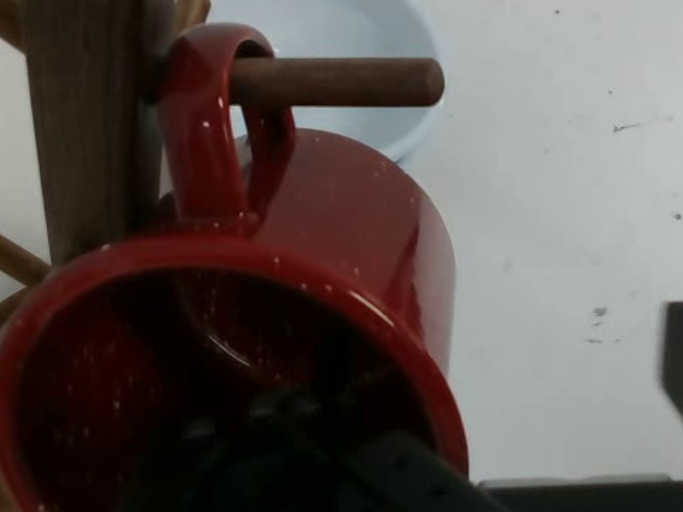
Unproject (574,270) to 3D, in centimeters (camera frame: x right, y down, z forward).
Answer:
(13.8, 0.9, 50.7)

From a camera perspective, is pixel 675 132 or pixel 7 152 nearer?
pixel 7 152

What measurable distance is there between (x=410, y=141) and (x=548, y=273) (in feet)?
0.504

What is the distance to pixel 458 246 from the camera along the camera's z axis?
494 mm

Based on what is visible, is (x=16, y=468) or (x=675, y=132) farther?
(x=675, y=132)

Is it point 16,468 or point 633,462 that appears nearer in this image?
point 16,468

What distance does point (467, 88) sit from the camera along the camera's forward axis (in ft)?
1.795

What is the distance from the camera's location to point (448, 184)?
0.511m

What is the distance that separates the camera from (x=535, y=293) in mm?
493

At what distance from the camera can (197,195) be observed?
0.175 metres

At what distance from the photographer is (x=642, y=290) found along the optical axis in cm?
51.4

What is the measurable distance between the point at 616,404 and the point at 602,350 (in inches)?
1.23

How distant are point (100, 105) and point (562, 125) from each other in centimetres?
41.9

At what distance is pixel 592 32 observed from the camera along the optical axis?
0.599 meters

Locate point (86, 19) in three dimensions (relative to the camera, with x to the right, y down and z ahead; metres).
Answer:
(-0.049, -0.045, 0.167)

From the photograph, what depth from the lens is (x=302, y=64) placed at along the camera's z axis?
0.585 feet

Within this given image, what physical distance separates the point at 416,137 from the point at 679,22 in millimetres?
336

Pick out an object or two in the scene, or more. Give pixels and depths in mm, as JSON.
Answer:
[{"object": "white bowl", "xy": [322, 3], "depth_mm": 446}]
